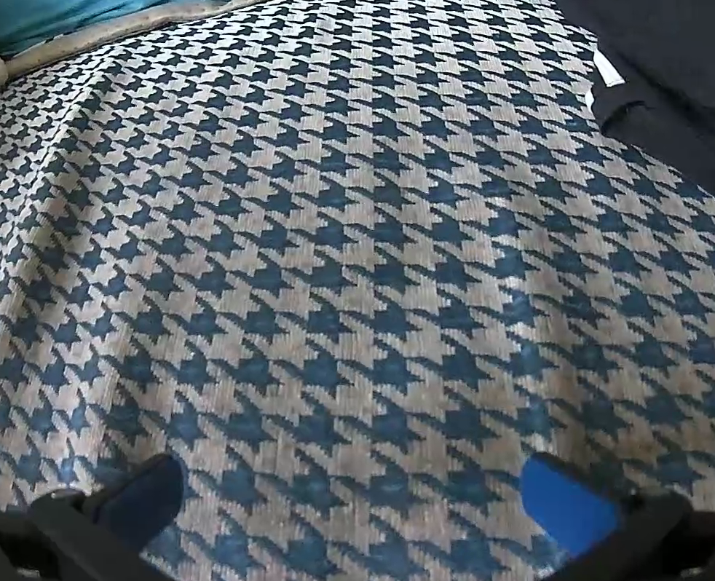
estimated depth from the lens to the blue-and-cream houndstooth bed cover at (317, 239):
21.4 centimeters
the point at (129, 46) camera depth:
36.5 centimeters
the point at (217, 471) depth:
15.8 centimeters
